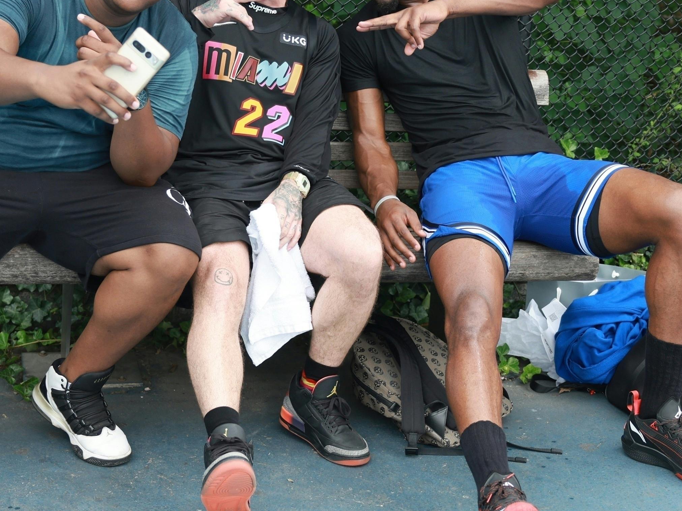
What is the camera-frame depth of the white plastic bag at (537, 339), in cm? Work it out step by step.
Edge pixels: (558, 298), (558, 381)
True size across the view: about 32.7 cm
Apparent size = 381 - 298 = 83 px
Focal length: about 1020 px
Distance from the camera = focal length * true size / apparent size = 1020 * 32.7 / 83 = 401.9 cm
